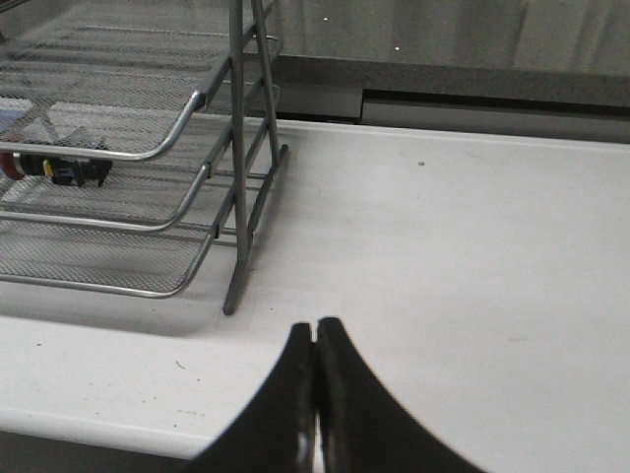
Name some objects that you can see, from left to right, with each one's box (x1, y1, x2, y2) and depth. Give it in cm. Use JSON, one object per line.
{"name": "gray metal mesh tray", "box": [0, 0, 228, 160], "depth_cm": 43.2}
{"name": "gray metal mesh tray", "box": [0, 222, 213, 298], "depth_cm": 45.1}

